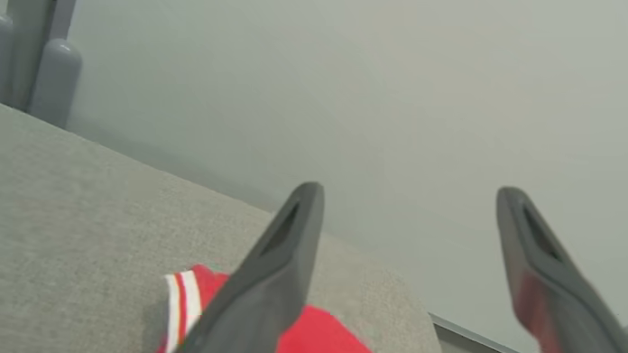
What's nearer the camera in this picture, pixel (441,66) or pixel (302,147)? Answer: Pixel (441,66) is nearer.
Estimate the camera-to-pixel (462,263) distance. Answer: Approximately 70.6 centimetres.
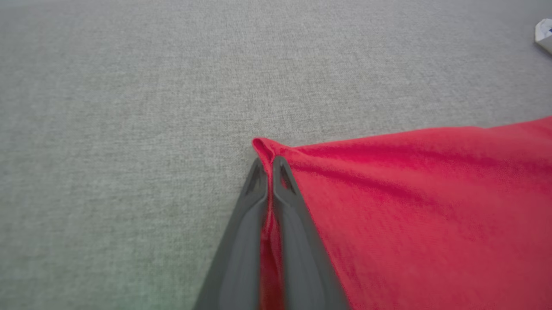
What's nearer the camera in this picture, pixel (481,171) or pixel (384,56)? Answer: Pixel (481,171) is nearer.
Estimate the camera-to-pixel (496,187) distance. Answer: Approximately 9.7 centimetres.
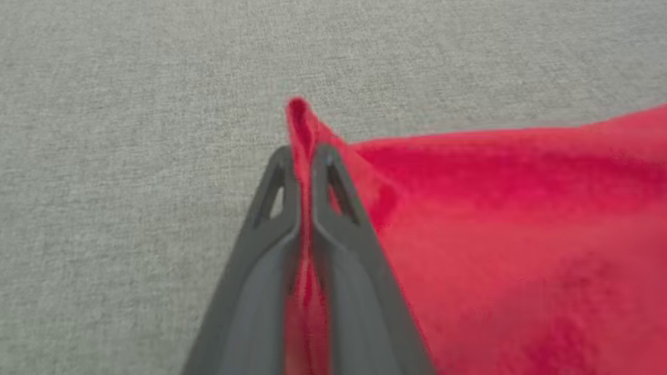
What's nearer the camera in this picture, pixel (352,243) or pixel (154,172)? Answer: Pixel (352,243) is nearer.
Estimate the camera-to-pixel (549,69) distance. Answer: Approximately 19.3 centimetres.
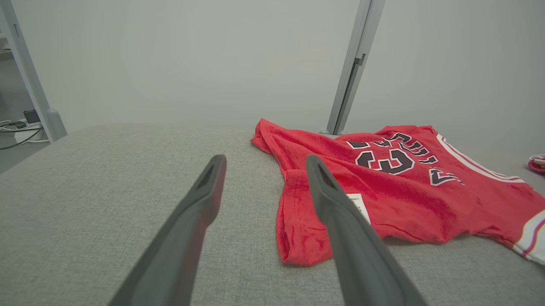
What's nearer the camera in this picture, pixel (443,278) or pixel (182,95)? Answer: Pixel (443,278) is nearer.
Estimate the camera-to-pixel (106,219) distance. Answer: Approximately 21.1 centimetres.
